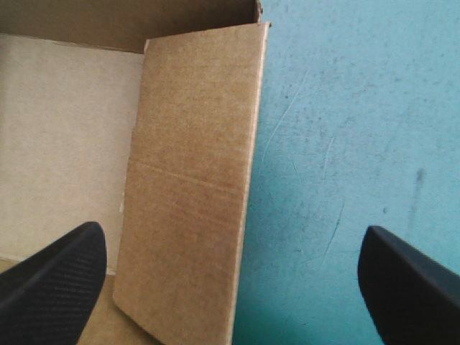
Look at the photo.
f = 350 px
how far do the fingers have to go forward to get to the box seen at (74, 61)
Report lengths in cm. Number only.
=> 19.1
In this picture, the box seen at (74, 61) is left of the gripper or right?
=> left
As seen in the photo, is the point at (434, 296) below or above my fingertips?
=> below
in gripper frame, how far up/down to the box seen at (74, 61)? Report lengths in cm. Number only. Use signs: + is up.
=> 4.3
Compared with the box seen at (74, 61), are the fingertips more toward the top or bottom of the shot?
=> bottom
